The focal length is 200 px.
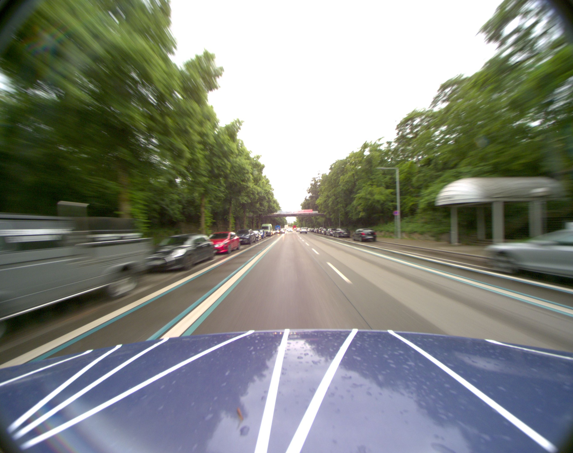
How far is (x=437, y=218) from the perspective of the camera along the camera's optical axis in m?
18.7

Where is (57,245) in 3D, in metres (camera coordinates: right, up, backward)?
(-4.11, -0.30, -3.59)

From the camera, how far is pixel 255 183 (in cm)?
3112

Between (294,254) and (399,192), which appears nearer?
(294,254)

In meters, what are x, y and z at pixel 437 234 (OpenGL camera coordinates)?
(13.70, -0.49, -18.38)

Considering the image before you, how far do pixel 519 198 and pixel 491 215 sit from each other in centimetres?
629

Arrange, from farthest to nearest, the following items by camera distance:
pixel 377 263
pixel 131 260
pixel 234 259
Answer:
pixel 234 259, pixel 377 263, pixel 131 260

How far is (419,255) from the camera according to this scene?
11.7 metres

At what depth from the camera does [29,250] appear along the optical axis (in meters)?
3.19

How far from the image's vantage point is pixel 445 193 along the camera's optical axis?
42.7 feet

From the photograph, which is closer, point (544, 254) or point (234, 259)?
point (544, 254)

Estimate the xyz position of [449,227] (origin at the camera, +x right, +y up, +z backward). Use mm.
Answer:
(14441, 77, -17966)

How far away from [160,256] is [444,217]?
19474 mm

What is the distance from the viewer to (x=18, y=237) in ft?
10.2

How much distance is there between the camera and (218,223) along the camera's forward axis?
35.9m

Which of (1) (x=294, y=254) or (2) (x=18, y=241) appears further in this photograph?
(1) (x=294, y=254)

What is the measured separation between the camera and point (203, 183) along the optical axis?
16.3 metres

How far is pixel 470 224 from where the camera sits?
51.8 ft

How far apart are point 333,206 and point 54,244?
34037 mm

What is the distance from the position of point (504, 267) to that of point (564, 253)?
57.2 inches

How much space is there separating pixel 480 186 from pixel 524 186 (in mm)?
2581

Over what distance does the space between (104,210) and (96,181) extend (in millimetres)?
2107

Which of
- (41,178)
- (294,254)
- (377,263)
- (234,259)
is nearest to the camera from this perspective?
(377,263)
